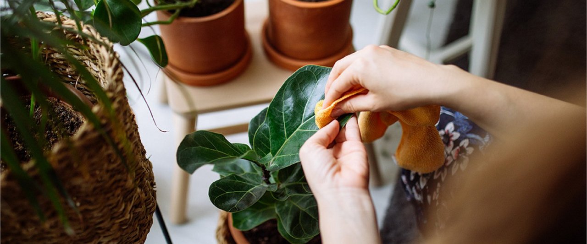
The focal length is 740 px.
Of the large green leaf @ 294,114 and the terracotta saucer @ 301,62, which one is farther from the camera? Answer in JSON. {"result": "terracotta saucer"}
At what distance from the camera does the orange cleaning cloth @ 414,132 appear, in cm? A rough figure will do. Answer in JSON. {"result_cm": 90}
